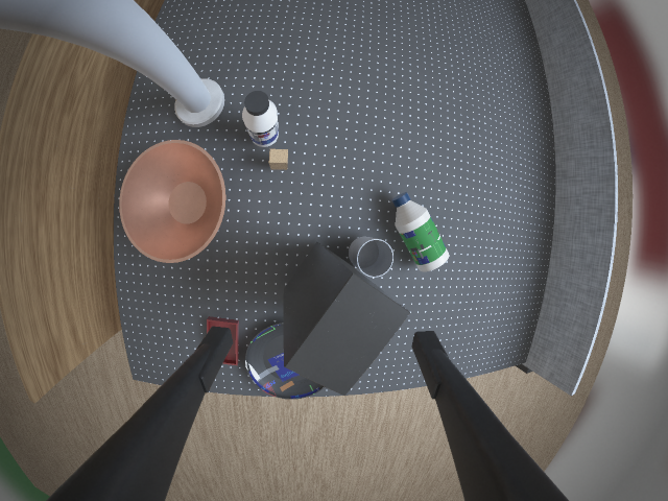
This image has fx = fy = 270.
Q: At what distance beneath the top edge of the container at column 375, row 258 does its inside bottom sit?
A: 6.3 cm
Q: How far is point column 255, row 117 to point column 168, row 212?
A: 23.1 cm
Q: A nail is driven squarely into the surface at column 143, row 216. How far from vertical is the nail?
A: 59 deg
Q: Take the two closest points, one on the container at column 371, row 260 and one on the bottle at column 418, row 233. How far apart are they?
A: 3.6 cm
